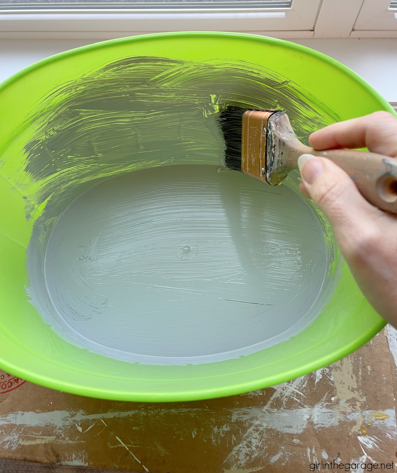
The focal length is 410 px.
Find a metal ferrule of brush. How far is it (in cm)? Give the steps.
Position in the image: (282, 148)
Edges: (279, 184), (283, 111)
Size in the image = sqrt((283 - 279)**2 + (184 - 111)**2) = 73 px
Physical size ~ 4.6 cm
Distance = focal length * physical size / size in the image = 410 * 4.6 / 73 = 25.8 cm
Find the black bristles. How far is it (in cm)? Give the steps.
Position in the image: (232, 135)
Edges: (231, 105), (234, 169)
Size in the image = sqrt((234 - 231)**2 + (169 - 105)**2) = 64 px
Physical size ~ 5.1 cm
Distance = focal length * physical size / size in the image = 410 * 5.1 / 64 = 32.7 cm
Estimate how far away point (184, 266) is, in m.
0.334
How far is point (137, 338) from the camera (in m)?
0.306
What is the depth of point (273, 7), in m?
0.324
